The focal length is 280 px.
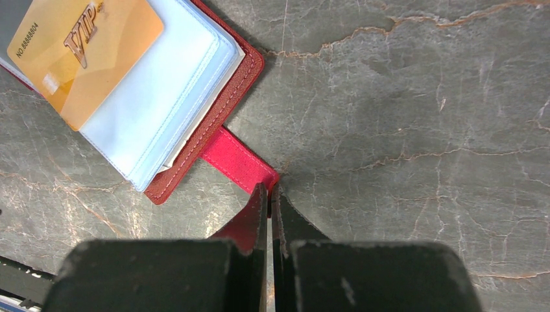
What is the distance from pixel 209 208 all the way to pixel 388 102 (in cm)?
11.5

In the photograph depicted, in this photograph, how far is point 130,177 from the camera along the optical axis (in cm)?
15.3

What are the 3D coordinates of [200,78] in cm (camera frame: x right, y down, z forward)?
(-3.3, -3.5, 12.6)

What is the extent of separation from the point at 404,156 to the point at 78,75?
0.165 m

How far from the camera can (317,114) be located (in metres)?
0.132

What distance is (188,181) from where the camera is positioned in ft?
0.542

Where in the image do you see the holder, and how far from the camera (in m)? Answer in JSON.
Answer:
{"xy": [221, 104], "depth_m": 0.130}

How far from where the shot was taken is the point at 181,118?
134 mm

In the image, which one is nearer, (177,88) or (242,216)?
(242,216)

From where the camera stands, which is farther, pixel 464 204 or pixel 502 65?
pixel 464 204

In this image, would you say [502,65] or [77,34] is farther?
[77,34]

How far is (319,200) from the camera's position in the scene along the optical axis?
5.89 inches

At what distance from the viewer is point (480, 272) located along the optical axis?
0.471 feet

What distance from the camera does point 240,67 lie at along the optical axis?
123 mm

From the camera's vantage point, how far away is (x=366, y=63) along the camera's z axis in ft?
0.391

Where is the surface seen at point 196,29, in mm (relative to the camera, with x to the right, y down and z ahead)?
(-33, -54, 119)

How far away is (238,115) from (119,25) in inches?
2.61

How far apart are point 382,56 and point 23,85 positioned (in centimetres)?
20.2
